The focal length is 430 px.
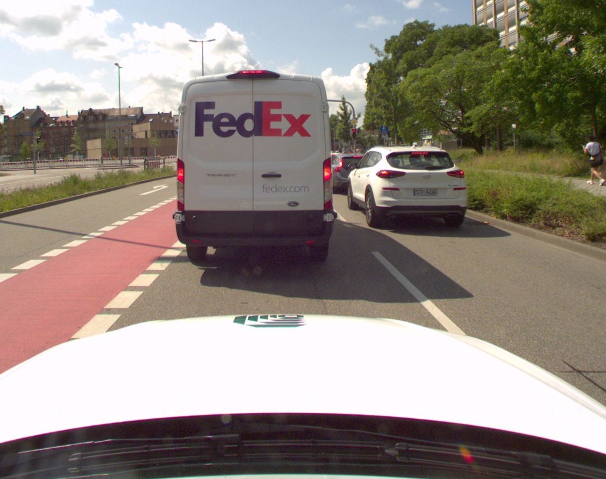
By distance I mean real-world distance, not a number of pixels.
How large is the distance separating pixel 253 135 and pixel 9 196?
398 inches

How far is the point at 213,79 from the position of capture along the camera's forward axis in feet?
16.6

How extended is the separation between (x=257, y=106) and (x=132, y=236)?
13.4 feet

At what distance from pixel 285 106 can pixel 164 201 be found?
30.3 feet

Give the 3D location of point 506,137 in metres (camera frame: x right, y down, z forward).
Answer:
(24.84, -12.54, 54.31)

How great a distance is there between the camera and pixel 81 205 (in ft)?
40.0

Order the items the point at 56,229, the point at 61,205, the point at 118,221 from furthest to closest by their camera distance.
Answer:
the point at 61,205
the point at 118,221
the point at 56,229

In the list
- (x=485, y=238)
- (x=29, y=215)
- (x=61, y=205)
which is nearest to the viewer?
(x=485, y=238)

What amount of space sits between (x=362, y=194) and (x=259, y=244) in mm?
5195

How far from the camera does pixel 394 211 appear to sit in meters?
8.41

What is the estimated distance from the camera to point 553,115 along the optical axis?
16.3 meters

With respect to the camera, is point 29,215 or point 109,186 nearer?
point 29,215

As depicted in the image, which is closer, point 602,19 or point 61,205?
point 602,19

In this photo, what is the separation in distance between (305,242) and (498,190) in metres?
6.21

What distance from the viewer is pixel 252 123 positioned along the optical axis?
16.9 feet

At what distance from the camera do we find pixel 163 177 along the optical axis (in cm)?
2394

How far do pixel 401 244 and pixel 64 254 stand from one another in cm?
532

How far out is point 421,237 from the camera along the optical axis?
7935 mm

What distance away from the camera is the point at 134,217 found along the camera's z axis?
10.1 metres

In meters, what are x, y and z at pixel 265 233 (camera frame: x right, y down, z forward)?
(-0.48, -0.09, 5.29)

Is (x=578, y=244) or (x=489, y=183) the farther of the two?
(x=489, y=183)

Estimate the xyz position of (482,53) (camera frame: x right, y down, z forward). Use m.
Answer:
(12.77, -13.14, 30.18)

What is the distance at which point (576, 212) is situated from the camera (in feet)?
27.1
